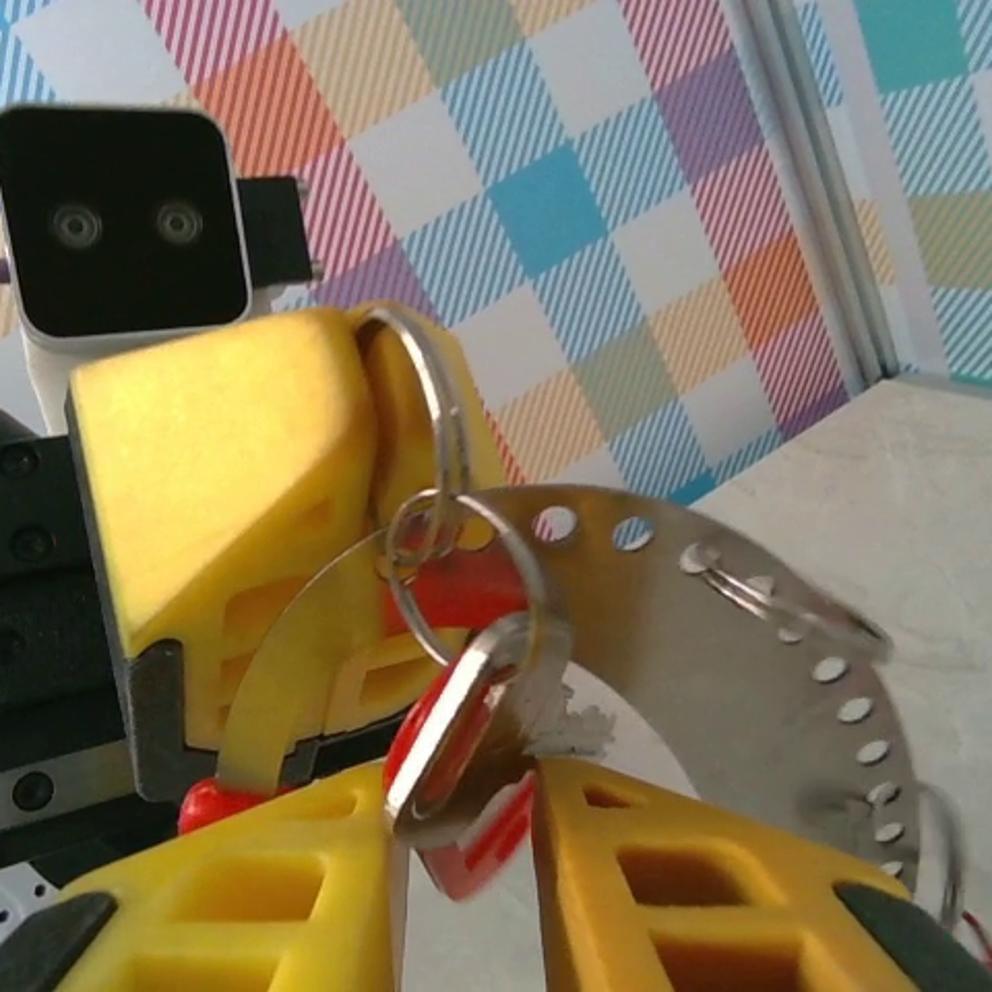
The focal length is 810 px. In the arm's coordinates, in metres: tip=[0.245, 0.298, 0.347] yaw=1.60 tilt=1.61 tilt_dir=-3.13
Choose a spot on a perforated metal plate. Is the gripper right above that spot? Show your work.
Perforated metal plate: pixel (711, 621)
Spot straight below the gripper: (468, 805)
Gap right in the image ~ 0.033 m
Gap up in the image ~ -0.001 m
Image right, in the arm's axes = (cos(yaw), sin(yaw)) = (cos(1.60), sin(1.60)) = (-0.029, 1.000)
Image up, in the arm's axes = (-sin(yaw), cos(yaw)) = (-1.000, -0.029)
Move = gap right * image right + gap up * image up = 0.033 * (-0.029, 1.000) + (-0.001) * (-1.000, -0.029) = (0.000, 0.033) m
Goal = tip + move = (0.245, 0.298) + (0.000, 0.033) = (0.245, 0.331) m
Distance to move = sqrt(0.000**2 + 0.033**2) = 0.033 m
Lined up (within 0.02 m)? 0.033 >= 0.02, so no
